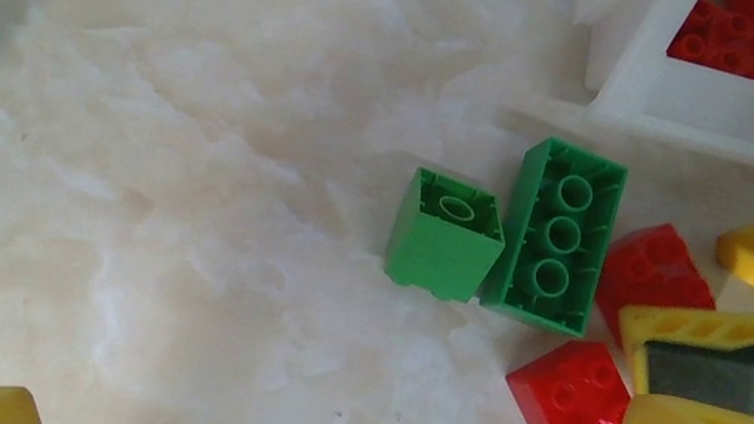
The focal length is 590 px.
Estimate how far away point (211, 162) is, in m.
0.215
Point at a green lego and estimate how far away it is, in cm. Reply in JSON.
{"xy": [445, 245], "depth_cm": 19.2}
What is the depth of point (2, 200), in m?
0.203
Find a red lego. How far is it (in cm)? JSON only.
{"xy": [569, 393], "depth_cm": 19.4}
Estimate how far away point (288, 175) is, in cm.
21.7
